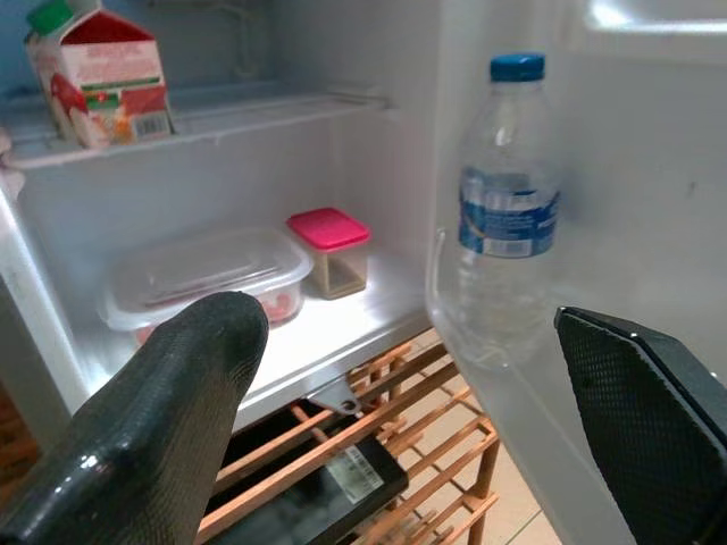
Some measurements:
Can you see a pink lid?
yes
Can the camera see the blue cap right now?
yes
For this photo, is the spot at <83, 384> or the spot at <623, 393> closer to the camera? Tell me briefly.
The nearer one is the spot at <623, 393>.
